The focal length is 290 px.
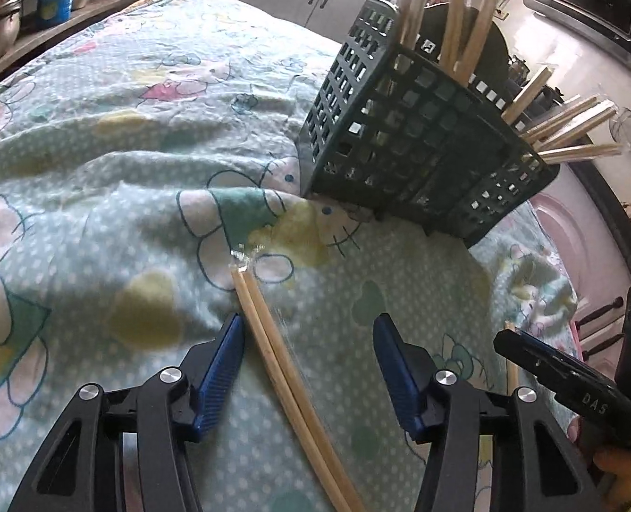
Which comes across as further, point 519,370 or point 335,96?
point 519,370

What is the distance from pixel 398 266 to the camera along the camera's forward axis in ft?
0.576

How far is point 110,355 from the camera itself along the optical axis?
0.271 feet

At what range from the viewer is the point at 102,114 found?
0.126m

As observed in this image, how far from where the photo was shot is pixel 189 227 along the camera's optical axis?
123 millimetres

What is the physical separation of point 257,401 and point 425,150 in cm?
15.5

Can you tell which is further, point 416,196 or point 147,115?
point 416,196

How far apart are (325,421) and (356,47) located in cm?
18.8

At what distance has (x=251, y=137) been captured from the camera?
18.2 cm

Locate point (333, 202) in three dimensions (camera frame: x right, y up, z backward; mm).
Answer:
(11, 33, -177)

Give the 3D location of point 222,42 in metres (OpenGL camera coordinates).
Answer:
(-0.106, 0.248, -0.259)

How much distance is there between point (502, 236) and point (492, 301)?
10.5 centimetres

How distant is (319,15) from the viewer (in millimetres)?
1112

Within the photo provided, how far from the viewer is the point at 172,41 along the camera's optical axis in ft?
0.724

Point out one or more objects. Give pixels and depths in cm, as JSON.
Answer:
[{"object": "dark green lattice utensil holder", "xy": [420, 158], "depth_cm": 15.8}, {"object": "rumpled Hello Kitty cloth", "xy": [86, 149], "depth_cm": 11.6}]

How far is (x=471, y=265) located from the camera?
222 mm

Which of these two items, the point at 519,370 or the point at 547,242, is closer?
the point at 519,370

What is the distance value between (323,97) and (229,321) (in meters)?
0.149
